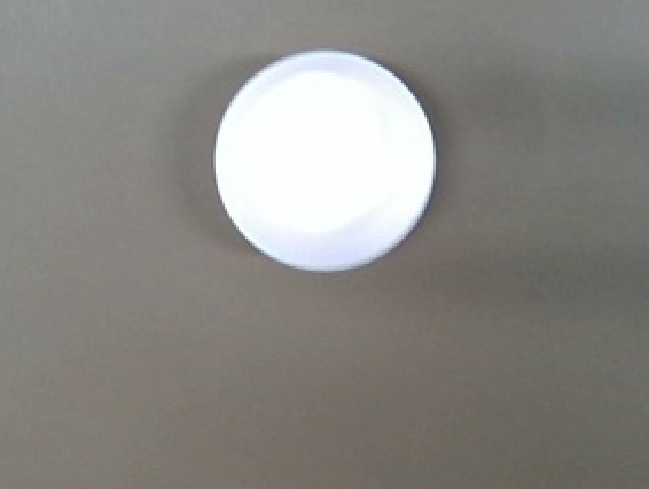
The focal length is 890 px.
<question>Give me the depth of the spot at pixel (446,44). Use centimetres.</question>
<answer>52</answer>
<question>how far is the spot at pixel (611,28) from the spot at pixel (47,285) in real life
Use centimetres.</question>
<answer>36</answer>
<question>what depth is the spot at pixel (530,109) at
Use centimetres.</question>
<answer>53</answer>
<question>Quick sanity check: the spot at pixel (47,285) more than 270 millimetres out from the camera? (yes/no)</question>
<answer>yes</answer>
